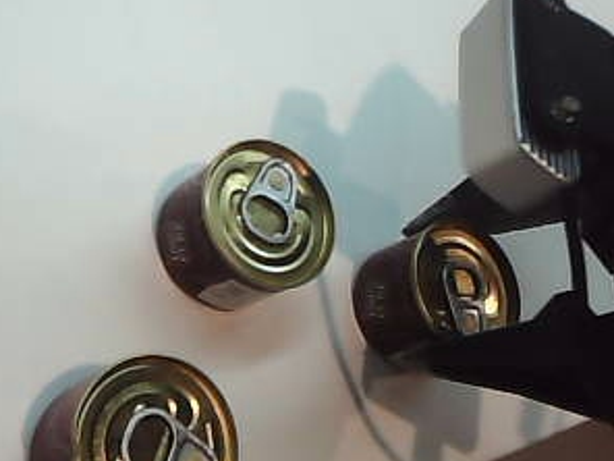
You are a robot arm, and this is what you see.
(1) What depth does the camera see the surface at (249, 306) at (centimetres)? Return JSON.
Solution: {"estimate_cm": 34.8}
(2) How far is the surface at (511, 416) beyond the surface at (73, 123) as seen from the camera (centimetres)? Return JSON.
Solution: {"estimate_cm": 8.3}
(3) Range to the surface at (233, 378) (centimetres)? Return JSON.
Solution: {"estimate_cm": 33.4}
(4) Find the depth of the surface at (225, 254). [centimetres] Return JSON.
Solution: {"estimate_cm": 30.3}
